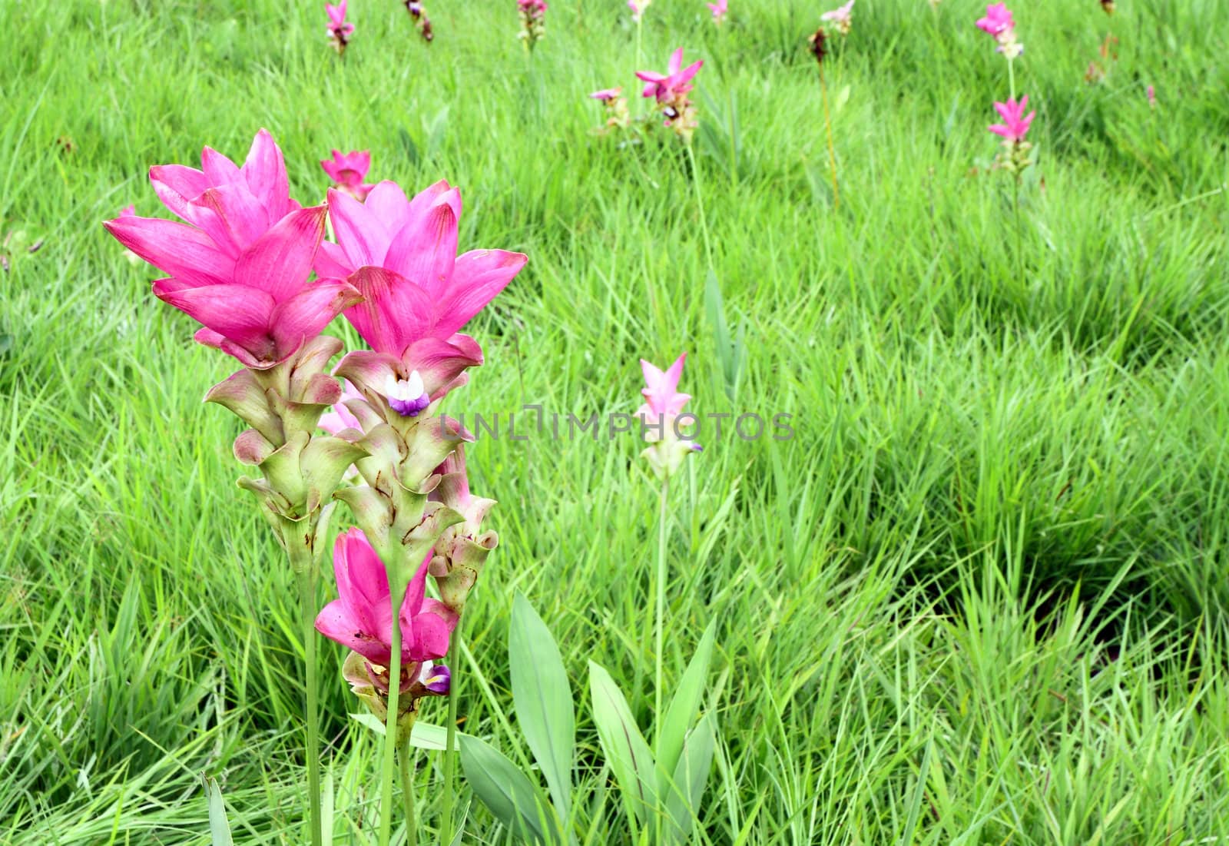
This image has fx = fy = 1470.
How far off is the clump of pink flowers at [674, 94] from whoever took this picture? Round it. 1.5 meters
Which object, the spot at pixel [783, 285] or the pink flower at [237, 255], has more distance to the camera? the spot at pixel [783, 285]
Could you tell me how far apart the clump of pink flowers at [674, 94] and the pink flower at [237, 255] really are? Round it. 0.9 meters
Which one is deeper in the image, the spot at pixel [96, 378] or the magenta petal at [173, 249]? the spot at pixel [96, 378]
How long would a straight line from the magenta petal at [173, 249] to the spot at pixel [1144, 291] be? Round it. 1.1 meters
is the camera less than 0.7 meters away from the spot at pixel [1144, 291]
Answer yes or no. no
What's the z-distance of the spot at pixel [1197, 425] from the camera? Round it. 1.2 meters
